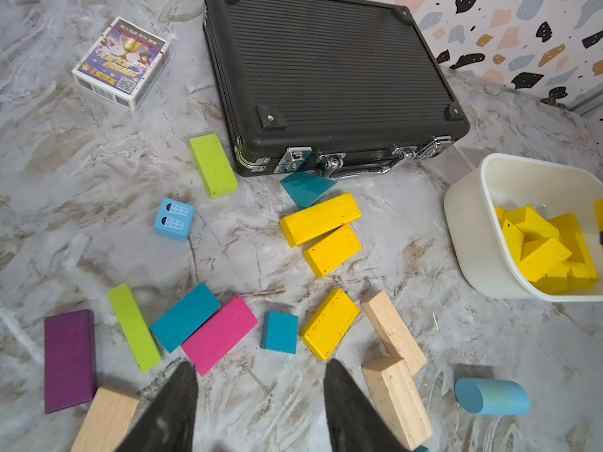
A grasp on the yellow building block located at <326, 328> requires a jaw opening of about 3.3 cm.
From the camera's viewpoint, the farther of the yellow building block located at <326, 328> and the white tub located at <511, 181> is the white tub.
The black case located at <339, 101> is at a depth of 28.4 cm.
